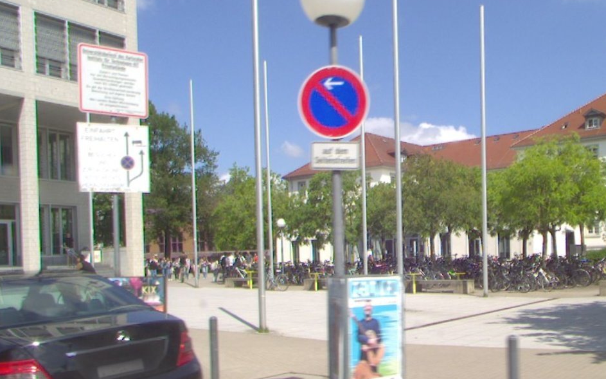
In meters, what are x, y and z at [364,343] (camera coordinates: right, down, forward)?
(0.50, 1.18, 4.97)

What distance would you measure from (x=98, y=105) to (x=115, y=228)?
240 ft

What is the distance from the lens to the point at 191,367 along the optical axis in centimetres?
511

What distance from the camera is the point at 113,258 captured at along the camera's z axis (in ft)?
123

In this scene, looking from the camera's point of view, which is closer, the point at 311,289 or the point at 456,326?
the point at 456,326

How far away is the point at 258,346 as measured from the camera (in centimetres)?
1115

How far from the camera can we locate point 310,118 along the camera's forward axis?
5.50 m

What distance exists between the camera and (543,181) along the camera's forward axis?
81.1 feet

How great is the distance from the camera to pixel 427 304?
1883 cm

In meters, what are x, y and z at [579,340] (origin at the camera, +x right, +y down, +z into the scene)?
(4.60, 2.39, 9.81)

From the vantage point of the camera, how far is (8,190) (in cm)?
3740

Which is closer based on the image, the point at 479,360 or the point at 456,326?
the point at 479,360

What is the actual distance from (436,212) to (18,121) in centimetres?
2419

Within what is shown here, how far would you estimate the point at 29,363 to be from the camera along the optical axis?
14.3 ft

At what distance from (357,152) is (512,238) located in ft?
153

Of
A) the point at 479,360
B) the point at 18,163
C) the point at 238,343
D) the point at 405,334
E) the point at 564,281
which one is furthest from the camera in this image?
the point at 18,163

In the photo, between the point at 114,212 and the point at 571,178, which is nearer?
the point at 571,178

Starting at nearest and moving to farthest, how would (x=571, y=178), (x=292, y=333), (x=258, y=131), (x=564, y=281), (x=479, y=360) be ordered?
(x=479, y=360) → (x=292, y=333) → (x=258, y=131) → (x=571, y=178) → (x=564, y=281)

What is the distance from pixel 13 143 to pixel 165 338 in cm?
3663

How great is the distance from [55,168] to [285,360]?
36522 mm

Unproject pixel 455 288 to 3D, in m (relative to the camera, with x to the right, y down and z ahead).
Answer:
(5.85, 3.62, 23.50)

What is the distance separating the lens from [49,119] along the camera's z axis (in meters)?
38.0

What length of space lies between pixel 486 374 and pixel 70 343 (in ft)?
16.3
